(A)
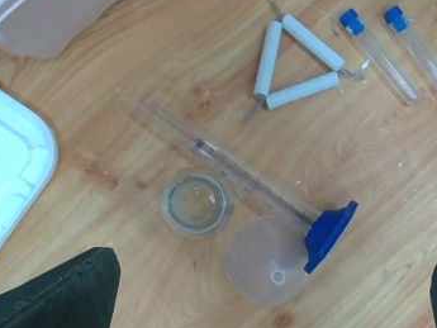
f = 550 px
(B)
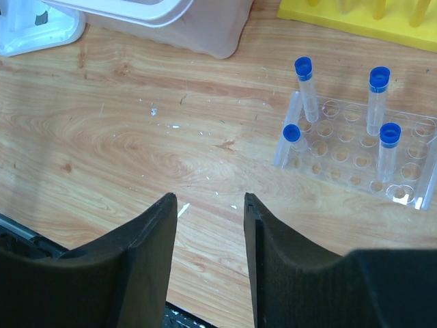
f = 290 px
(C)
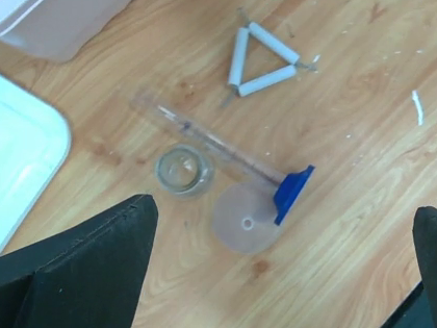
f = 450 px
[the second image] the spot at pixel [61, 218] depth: 447 mm.
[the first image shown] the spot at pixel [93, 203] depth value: 399 mm.
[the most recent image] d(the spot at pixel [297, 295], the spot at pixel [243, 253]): 61 mm.
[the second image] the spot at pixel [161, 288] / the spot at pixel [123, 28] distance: 350 mm.
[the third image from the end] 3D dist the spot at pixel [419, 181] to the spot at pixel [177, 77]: 193 mm.
